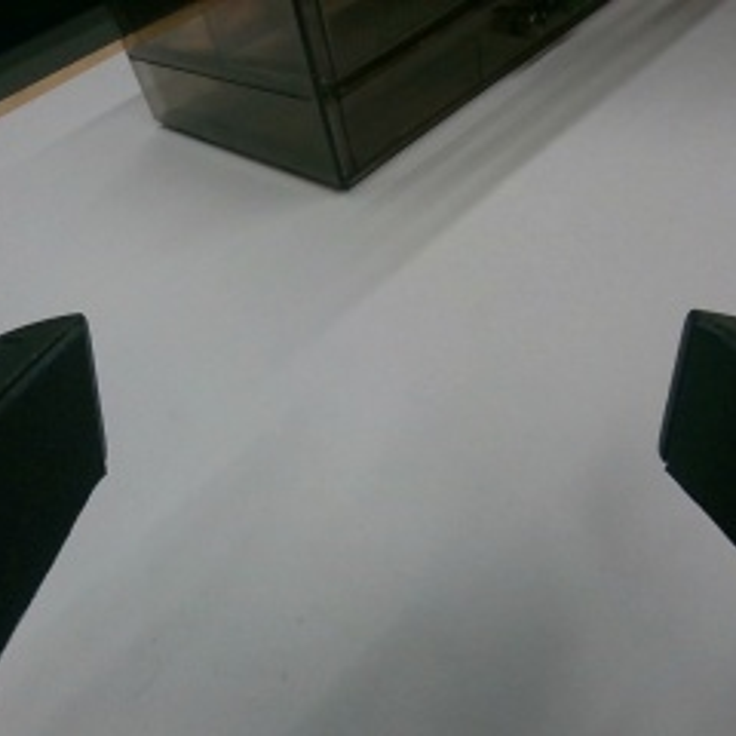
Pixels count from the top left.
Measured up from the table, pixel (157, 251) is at 0.0 cm.
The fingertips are 3.9 cm off the table.
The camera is 12.5 cm above the table.
